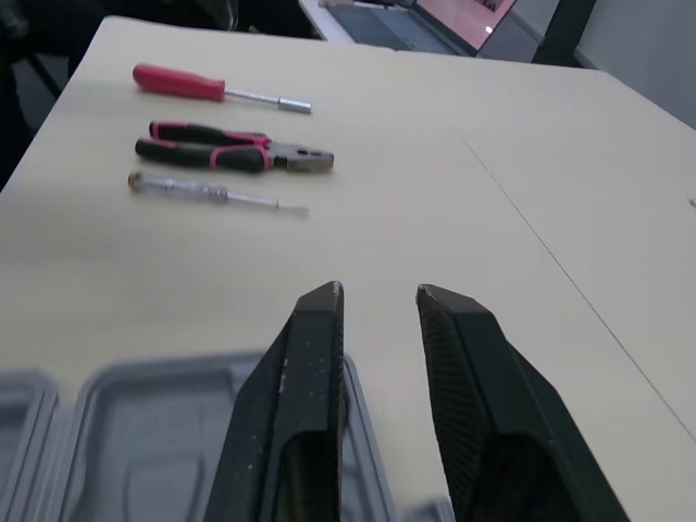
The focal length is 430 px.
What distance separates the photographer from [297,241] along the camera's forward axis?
0.286m

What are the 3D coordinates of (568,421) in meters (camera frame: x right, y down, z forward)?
(0.032, 0.023, 0.061)

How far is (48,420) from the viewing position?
0.161 metres

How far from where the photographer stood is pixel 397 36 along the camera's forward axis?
922 mm

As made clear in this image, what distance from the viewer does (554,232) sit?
345 mm

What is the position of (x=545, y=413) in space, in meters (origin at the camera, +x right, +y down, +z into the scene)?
(0.028, 0.022, 0.061)

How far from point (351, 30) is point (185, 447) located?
93.5 centimetres

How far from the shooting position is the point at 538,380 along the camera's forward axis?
6.6 centimetres

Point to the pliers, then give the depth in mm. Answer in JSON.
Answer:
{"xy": [234, 152], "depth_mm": 330}

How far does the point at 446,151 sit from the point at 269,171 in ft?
0.587

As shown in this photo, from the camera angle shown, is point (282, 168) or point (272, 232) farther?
point (282, 168)

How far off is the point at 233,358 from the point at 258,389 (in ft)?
0.451

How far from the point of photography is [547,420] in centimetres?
6.1

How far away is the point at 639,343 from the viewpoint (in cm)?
27.0

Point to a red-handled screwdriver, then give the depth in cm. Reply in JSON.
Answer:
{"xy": [208, 84], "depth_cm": 41.0}

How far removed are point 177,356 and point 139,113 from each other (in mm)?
272

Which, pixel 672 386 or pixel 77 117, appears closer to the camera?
pixel 672 386

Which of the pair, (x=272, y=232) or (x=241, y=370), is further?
(x=272, y=232)

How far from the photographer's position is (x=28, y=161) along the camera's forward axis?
31.1 cm

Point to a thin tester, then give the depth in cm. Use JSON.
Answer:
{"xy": [212, 193], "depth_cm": 30.4}
